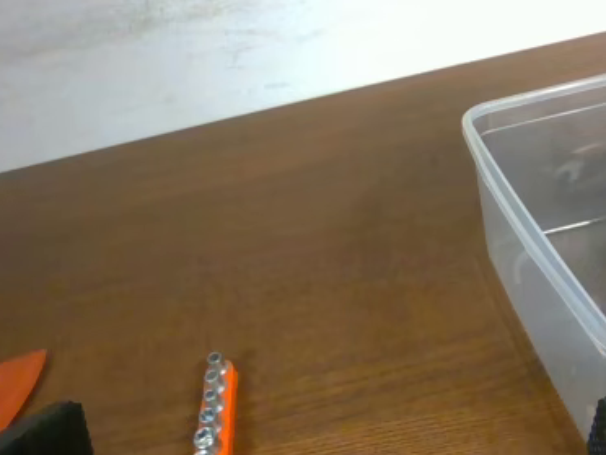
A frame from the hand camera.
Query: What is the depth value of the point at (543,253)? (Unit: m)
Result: About 0.203 m.
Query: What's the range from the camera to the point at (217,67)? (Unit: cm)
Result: Its depth is about 58.9 cm.
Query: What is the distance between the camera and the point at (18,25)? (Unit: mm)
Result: About 564 mm.
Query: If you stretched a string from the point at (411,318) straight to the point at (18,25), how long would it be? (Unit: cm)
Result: It's about 50.6 cm.
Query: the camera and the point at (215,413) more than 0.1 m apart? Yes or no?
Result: Yes.
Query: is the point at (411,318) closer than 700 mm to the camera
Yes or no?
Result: Yes.
